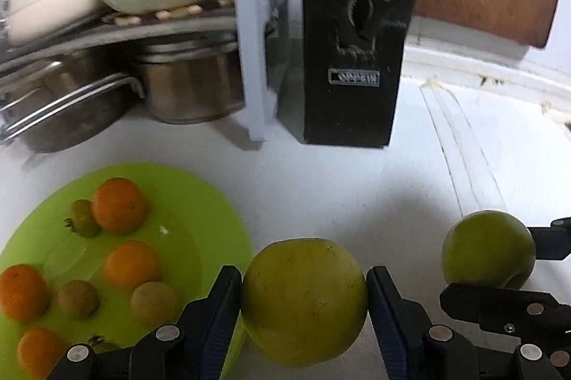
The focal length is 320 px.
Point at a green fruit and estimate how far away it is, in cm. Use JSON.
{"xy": [488, 254], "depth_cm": 12.1}
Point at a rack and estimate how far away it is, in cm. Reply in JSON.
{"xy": [119, 36], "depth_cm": 20.2}
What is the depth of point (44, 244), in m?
0.193
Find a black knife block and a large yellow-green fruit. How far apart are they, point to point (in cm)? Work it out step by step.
Black knife block: pixel (350, 49), depth ≈ 23.6 cm
Large yellow-green fruit: pixel (304, 300), depth ≈ 10.0 cm
Offset across the image ≈ 15.5 cm
Depth offset = 23.6 - 10.0 = 13.6 cm
Total distance = √(offset across the image² + depth offset²) = √(15.5² + 13.6²) = 20.6 cm
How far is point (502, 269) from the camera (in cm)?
11.8
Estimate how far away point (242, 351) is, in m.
0.163
